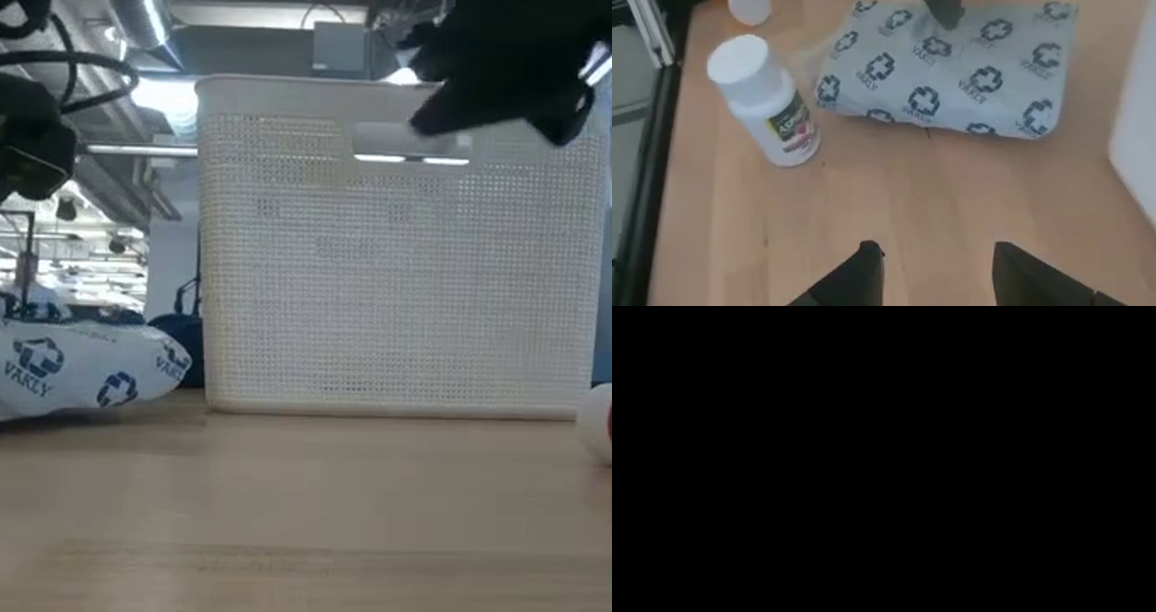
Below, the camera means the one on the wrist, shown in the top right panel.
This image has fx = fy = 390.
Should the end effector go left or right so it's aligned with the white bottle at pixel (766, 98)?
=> left
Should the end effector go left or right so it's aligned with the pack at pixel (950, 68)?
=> right
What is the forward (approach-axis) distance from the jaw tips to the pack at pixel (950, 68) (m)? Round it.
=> 0.20 metres
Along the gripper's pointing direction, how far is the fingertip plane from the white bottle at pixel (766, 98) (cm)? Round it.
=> 17 centimetres
